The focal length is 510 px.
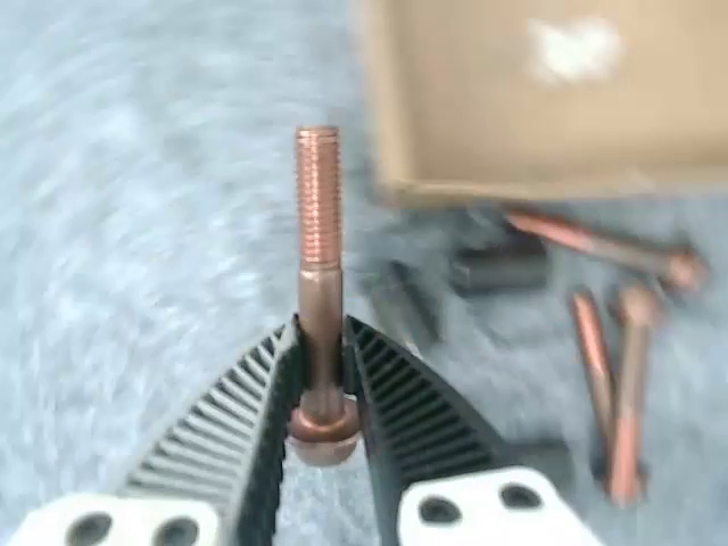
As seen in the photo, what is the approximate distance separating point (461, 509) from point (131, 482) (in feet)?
0.164

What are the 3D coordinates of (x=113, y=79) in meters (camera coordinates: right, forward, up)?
(-0.094, 0.193, 0.074)

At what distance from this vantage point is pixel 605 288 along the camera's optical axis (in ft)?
0.605

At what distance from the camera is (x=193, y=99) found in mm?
191

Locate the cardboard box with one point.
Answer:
(535, 183)

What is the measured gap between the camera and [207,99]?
19.1 cm

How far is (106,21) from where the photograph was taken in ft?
0.628

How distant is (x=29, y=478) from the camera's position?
0.194m

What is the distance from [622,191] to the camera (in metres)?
0.182

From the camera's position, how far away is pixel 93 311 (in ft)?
0.637

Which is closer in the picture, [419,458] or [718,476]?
[419,458]

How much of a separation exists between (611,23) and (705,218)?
76mm

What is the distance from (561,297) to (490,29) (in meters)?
0.098

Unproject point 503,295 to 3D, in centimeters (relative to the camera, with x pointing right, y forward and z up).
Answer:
(5.1, 18.5, -0.7)

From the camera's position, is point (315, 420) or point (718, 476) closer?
point (315, 420)

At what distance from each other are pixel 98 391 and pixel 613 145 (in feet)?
0.685

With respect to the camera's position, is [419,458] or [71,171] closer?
[419,458]

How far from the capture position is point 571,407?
18.6cm

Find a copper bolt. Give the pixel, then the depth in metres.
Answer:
(320, 217), 0.118 metres
